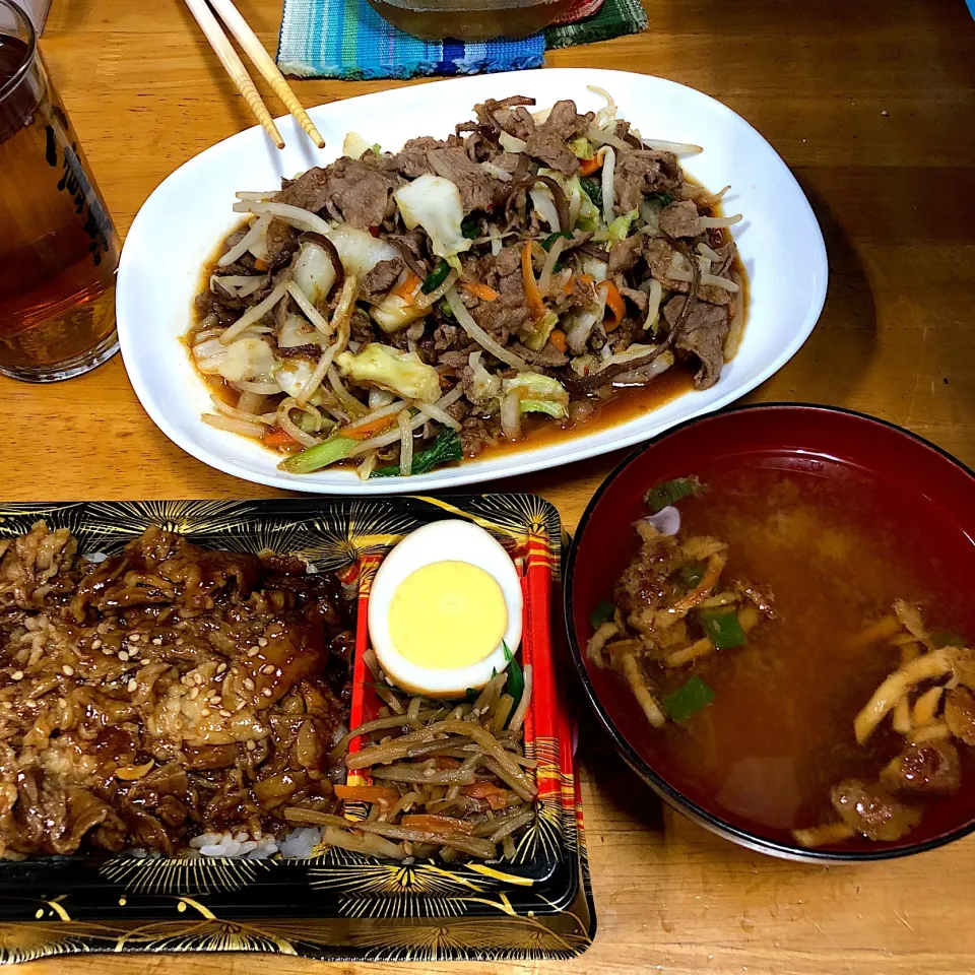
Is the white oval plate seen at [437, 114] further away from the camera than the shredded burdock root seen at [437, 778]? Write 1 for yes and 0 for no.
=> 1
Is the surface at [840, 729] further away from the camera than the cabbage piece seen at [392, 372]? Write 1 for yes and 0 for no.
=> 0
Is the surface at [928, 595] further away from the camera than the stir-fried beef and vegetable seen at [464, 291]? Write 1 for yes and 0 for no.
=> 0
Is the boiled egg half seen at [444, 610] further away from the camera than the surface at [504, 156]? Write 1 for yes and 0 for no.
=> 0
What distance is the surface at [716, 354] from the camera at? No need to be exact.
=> 40 cm.
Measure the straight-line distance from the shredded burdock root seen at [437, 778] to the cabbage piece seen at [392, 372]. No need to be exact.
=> 15 cm.
